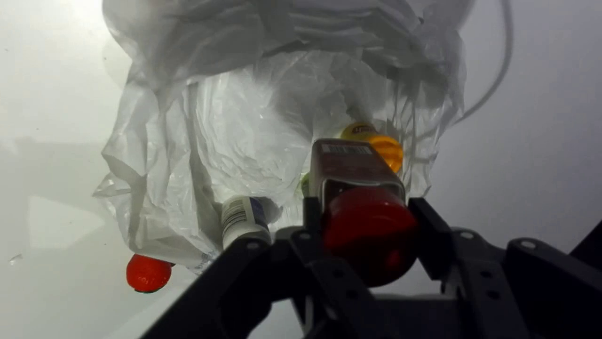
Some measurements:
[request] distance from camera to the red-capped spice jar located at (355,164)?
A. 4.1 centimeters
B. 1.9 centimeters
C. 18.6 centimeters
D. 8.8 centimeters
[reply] C
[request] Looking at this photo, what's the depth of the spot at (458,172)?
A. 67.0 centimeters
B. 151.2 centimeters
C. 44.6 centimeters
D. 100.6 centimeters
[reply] C
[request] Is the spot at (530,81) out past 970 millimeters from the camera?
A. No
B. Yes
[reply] A
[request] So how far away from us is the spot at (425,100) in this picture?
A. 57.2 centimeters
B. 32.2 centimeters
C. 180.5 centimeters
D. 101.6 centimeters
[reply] B
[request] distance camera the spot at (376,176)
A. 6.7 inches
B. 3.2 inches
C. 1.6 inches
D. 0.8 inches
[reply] A
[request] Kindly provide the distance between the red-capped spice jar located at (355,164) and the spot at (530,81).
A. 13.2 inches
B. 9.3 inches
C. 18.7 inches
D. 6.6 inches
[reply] A
